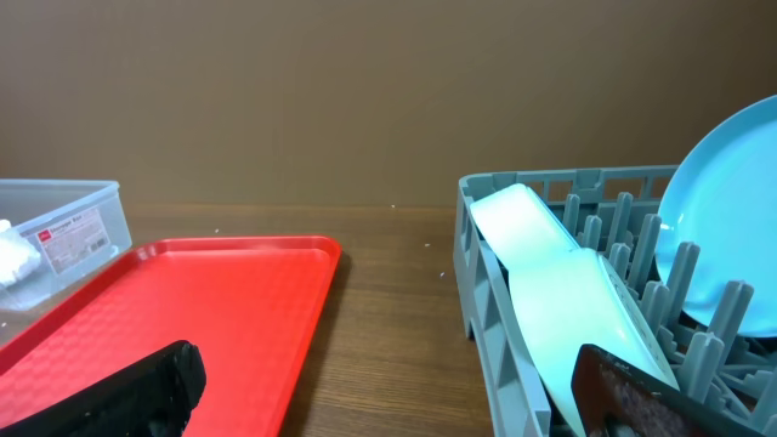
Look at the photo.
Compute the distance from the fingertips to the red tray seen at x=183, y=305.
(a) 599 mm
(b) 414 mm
b
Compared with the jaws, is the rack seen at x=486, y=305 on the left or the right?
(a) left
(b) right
b
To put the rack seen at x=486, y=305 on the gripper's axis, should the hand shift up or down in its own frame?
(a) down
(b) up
a
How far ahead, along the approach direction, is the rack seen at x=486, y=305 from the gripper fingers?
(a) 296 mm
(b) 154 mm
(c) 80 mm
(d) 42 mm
b
